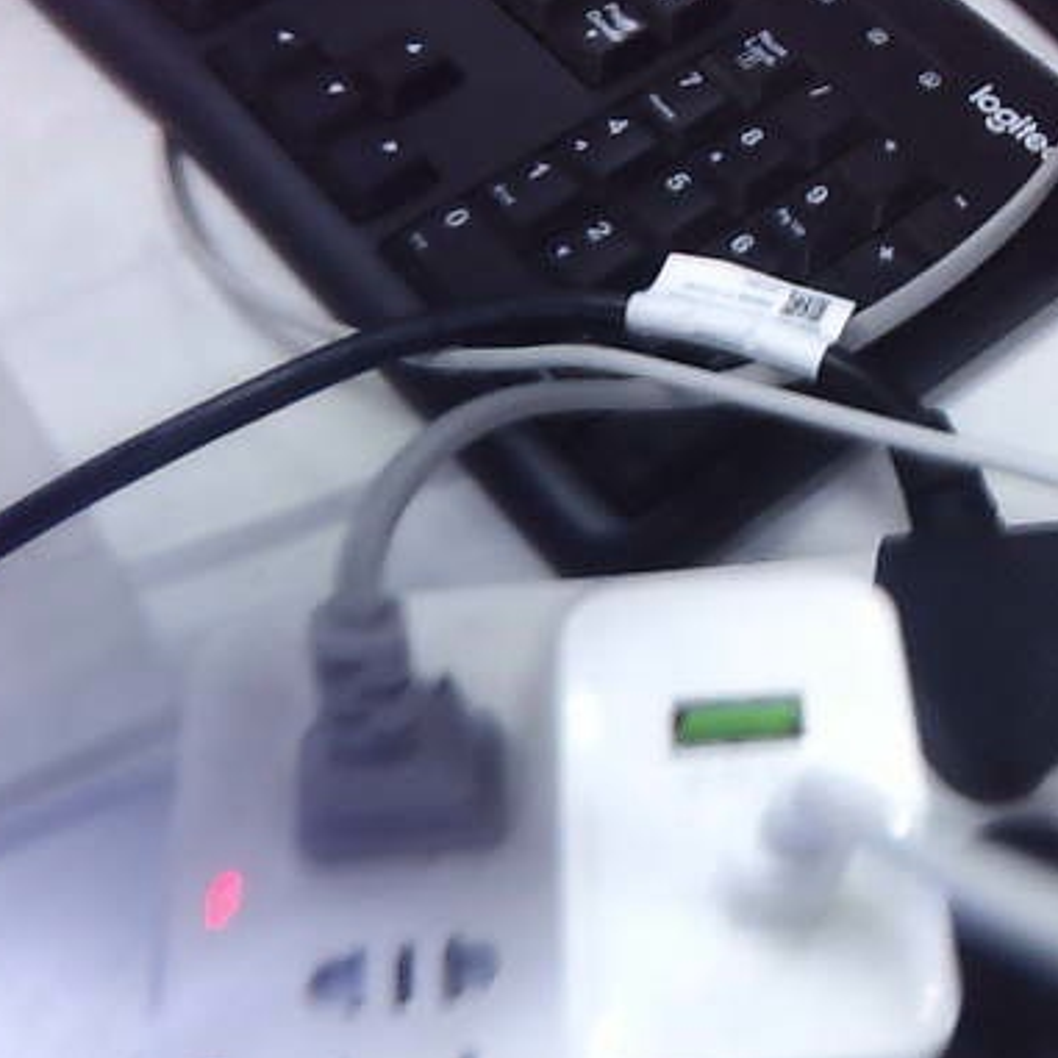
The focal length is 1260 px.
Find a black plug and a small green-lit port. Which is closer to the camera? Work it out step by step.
Black plug: pixel (1009, 606), depth ≈ 17.4 cm
Small green-lit port: pixel (723, 717), depth ≈ 11.3 cm
Comparison: 11.3 < 17.4
Closer to the camera: small green-lit port
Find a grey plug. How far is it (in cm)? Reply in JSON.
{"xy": [398, 778], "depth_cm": 16.3}
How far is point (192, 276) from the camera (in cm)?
25.8
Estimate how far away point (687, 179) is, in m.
0.244
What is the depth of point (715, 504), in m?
0.219
